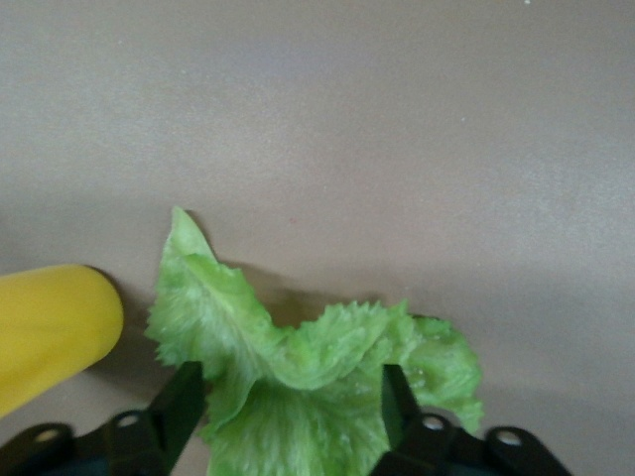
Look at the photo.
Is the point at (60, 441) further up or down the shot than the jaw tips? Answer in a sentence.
In the shot, the point at (60, 441) appears further down.

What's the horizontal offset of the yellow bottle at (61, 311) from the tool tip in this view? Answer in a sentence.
The arm's lateral step to align the jaws with the yellow bottle at (61, 311) is 3.4 inches to the left.

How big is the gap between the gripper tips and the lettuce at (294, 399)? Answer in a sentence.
The distance separating the lettuce at (294, 399) from the fingertips is 0.4 inches.

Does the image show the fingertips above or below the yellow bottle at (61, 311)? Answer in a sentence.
In the image, the fingertips are below the yellow bottle at (61, 311).

